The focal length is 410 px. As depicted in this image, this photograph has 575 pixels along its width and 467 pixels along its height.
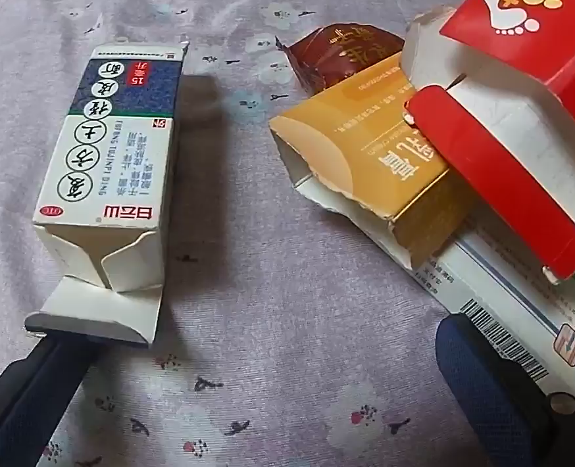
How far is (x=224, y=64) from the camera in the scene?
177mm

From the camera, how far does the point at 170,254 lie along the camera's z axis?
12.6 cm

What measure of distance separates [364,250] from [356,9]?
0.16m

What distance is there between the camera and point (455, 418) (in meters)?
0.10

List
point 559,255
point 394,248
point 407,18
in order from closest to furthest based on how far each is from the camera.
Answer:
point 559,255
point 394,248
point 407,18

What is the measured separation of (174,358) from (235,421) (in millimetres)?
25

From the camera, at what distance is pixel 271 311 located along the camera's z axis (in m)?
0.12

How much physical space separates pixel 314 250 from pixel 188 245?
0.04 metres

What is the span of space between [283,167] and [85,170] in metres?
0.07

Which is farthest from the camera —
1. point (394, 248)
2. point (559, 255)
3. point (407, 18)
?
point (407, 18)

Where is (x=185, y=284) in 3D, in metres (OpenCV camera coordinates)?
(-0.031, 0.016, 0.122)

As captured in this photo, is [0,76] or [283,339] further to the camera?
[0,76]

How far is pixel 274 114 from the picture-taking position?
160 mm

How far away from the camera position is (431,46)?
0.10 m

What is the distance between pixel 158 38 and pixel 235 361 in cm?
16.2

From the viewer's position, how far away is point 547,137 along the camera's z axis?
0.242 ft

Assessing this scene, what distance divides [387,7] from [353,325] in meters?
0.20

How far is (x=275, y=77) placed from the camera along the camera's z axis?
173 mm

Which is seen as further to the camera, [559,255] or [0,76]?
[0,76]

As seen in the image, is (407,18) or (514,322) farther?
(407,18)

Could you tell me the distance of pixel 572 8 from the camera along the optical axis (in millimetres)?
65

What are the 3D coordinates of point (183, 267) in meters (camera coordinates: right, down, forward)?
(-0.033, 0.011, 0.125)

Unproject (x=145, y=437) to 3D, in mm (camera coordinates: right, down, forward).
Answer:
(-38, 58, 98)
